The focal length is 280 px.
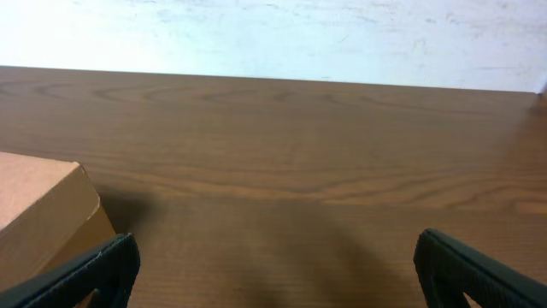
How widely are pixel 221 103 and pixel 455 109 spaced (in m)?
0.432

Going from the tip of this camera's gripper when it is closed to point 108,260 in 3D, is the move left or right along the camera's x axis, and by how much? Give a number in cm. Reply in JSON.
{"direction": "left", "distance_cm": 4.7}

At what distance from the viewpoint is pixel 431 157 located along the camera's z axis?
38.7cm

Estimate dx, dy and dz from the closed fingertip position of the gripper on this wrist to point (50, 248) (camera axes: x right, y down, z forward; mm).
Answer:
(-139, 26, 79)

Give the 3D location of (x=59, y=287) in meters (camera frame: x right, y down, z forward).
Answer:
(-0.048, 0.030, 0.062)

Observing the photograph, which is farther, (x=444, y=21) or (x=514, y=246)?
(x=444, y=21)

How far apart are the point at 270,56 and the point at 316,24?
0.341ft

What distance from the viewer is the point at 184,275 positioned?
0.238 metres

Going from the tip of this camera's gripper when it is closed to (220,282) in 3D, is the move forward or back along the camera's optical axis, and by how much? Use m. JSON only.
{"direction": "forward", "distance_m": 0.139}

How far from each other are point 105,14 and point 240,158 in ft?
1.329

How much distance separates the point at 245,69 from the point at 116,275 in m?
0.526

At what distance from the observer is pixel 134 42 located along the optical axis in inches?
21.32

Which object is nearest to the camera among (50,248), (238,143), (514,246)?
(50,248)

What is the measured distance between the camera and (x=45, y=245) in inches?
6.71

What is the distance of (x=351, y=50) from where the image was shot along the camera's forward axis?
54.3 cm

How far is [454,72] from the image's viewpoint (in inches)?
22.41

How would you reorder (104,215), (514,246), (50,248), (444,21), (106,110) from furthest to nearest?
1. (444,21)
2. (106,110)
3. (514,246)
4. (104,215)
5. (50,248)

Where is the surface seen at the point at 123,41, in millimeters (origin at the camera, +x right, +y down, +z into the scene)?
(-290, -219, 542)

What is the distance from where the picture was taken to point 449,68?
1.851ft

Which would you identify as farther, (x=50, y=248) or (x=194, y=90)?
(x=194, y=90)

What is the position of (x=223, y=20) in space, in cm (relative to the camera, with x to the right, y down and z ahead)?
(-8.7, -24.4, 50.9)

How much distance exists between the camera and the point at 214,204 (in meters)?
0.303

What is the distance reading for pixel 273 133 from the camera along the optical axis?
0.420 meters

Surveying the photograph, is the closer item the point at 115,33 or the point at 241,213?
the point at 241,213

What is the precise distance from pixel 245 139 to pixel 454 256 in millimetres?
344

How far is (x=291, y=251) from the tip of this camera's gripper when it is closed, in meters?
0.176

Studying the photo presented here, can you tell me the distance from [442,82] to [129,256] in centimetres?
66.5
